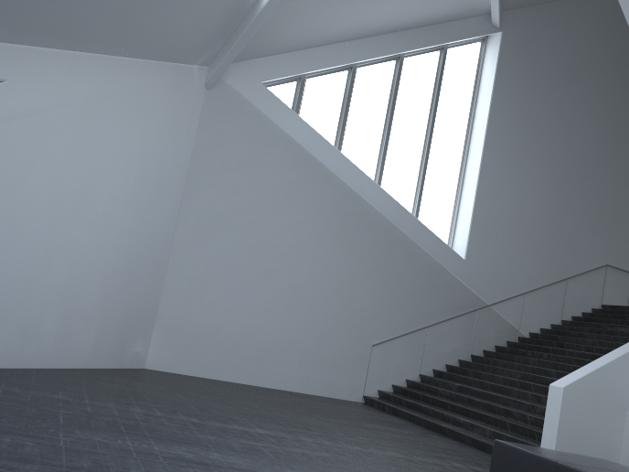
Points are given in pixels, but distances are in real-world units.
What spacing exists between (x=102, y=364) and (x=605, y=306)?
14.5m

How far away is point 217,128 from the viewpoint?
16.1m

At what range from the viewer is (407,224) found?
61.9ft

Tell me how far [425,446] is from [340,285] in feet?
19.7

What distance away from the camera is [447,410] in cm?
1620

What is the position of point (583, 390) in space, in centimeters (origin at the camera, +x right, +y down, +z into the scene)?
(390, 223, 1218)

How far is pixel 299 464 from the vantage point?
834 cm

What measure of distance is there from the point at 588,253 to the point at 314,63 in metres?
9.85

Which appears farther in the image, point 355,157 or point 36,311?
point 355,157

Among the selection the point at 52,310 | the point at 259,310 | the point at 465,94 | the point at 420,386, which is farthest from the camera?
the point at 465,94

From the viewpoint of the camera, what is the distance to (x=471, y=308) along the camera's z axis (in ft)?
65.6

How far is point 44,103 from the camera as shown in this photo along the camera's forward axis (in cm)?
1079

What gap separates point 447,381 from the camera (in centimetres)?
1779

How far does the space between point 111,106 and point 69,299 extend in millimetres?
3068

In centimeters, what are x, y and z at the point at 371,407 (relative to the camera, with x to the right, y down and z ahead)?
(119, 360, 1740)

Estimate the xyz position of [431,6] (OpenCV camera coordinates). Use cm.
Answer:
(266, -519, 1833)

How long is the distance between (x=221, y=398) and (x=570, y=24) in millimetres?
14775

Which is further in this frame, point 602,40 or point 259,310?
point 602,40

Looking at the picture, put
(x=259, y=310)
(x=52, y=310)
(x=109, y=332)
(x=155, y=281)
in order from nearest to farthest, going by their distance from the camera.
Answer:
(x=52, y=310) → (x=109, y=332) → (x=155, y=281) → (x=259, y=310)

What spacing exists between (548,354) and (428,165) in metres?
5.20

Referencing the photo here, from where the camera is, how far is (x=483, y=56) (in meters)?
20.9

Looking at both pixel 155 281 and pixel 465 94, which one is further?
pixel 465 94

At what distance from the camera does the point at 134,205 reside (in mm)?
13827
